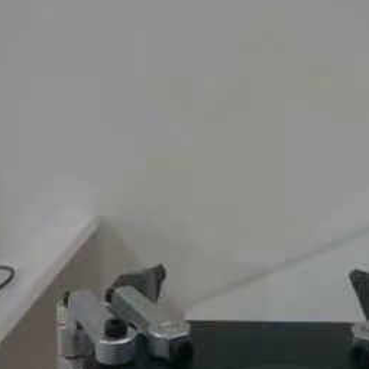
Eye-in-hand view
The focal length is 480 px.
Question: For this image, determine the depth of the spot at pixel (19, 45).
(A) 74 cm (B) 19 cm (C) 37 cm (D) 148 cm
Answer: A

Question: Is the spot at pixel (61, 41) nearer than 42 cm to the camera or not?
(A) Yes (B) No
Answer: B

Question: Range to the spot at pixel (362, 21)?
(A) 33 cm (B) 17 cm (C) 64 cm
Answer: C

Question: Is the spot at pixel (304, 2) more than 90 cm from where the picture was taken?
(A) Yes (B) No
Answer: B

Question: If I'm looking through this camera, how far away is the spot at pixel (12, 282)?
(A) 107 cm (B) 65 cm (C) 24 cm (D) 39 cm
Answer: B

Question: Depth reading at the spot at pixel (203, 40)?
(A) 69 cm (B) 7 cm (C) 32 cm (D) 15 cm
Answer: A

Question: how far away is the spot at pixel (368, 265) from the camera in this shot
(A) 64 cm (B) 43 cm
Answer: A

